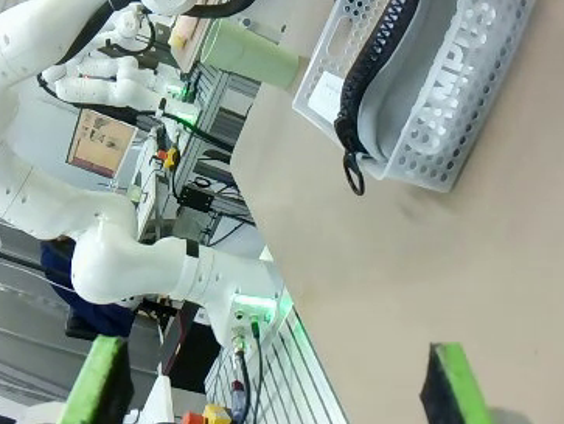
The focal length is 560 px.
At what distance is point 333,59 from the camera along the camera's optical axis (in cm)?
68.8

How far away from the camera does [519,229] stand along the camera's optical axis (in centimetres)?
38.1

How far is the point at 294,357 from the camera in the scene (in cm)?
89.8

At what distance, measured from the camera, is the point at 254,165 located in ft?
3.282

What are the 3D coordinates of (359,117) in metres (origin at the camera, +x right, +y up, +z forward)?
(0.066, 0.079, 0.465)

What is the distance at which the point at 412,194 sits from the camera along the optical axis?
52.5 centimetres

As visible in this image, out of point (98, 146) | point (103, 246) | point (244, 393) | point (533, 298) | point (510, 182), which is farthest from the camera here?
point (98, 146)

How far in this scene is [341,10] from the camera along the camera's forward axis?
662mm

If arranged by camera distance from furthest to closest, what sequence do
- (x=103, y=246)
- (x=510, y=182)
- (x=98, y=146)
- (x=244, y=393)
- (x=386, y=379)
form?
(x=98, y=146)
(x=244, y=393)
(x=103, y=246)
(x=386, y=379)
(x=510, y=182)

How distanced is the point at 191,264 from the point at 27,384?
115.21 inches

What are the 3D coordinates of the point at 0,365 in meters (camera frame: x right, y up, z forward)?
(-1.835, -1.043, 3.295)

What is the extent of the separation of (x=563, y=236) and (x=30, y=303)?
160.57 inches

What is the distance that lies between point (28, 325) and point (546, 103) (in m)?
3.936

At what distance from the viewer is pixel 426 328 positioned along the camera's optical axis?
17.46 inches

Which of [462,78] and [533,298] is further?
[462,78]

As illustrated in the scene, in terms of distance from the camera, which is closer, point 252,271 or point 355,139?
point 355,139

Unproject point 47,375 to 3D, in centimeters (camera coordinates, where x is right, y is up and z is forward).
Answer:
(-155.7, -111.8, 344.6)

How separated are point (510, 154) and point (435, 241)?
10.0 centimetres

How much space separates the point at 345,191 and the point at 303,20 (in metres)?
0.436

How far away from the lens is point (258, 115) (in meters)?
1.078

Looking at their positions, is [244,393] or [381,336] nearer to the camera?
[381,336]

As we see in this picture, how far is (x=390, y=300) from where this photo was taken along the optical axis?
501mm

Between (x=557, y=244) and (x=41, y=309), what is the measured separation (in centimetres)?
405.0
